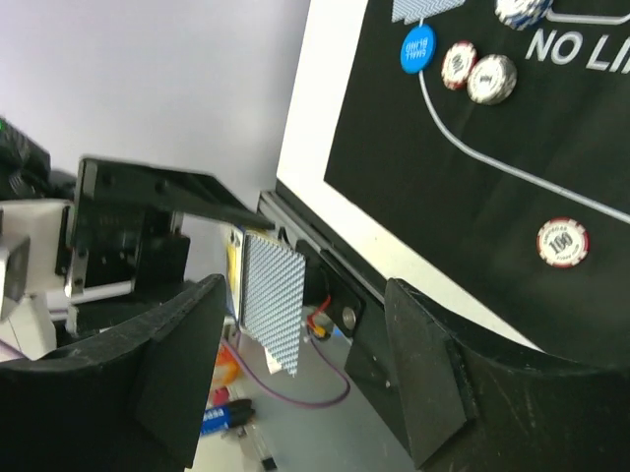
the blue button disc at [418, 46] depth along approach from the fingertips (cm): 36
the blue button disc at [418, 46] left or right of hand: right
